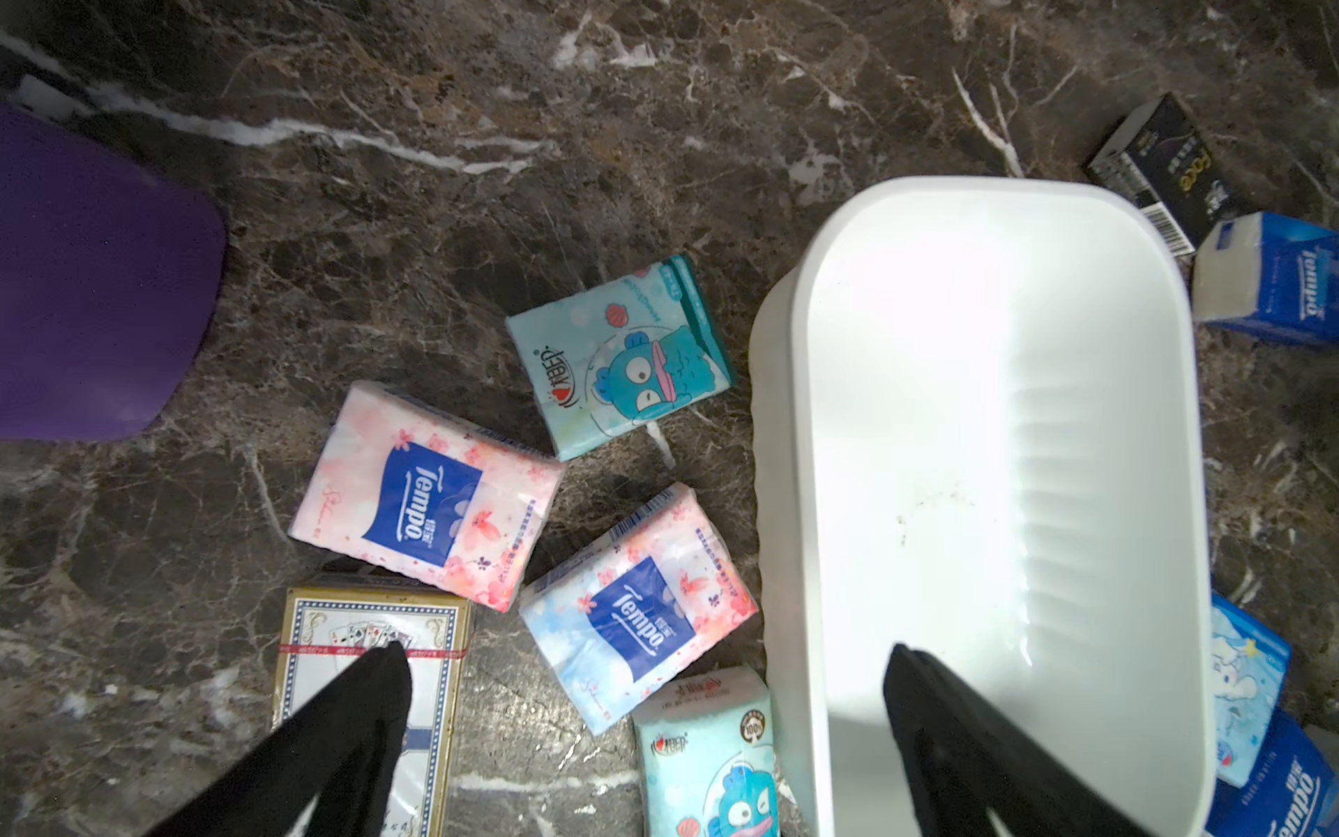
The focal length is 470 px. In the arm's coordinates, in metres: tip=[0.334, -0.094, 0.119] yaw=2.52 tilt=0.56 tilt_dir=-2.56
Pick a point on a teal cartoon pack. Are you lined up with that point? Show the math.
Teal cartoon pack: at (621, 350)
Going straight down, the gripper lands at: (612, 569)
Offset right in the picture ≈ 0.003 m
Offset up in the picture ≈ 0.073 m
Picture right, in the arm's axes = (cos(yaw), sin(yaw)) = (cos(2.52), sin(2.52)) = (-0.813, 0.582)
Picture up, in the arm's axes = (-sin(yaw), cos(yaw)) = (-0.582, -0.813)
Move = offset right × picture right + offset up × picture up = 0.003 × (-0.813, 0.582) + 0.073 × (-0.582, -0.813) = (-0.045, -0.058) m
Goal = tip + move = (0.334, -0.094) + (-0.045, -0.058) = (0.289, -0.152) m
Distance to move = √((-0.045)² + (-0.058)²) = 0.073 m
Lined up (within 0.02 m)? 0.073 ≥ 0.02, so no
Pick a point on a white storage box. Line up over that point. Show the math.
White storage box: at (973, 353)
Going straight down, the gripper lands at: (612, 569)
Offset right in the picture ≈ 0.181 m
Offset up in the picture ≈ 0.080 m
Picture right, in the arm's axes = (cos(yaw), sin(yaw)) = (cos(2.52), sin(2.52)) = (-0.813, 0.582)
Picture up, in the arm's axes = (-sin(yaw), cos(yaw)) = (-0.582, -0.813)
Move = offset right × picture right + offset up × picture up = 0.181 × (-0.813, 0.582) + 0.080 × (-0.582, -0.813) = (-0.194, 0.040) m
Goal = tip + move = (0.334, -0.094) + (-0.194, 0.040) = (0.140, -0.054) m
Distance to move = √((-0.194)² + 0.040²) = 0.198 m
Lined up already (within 0.02 m)? 0.198 ≥ 0.02, so no
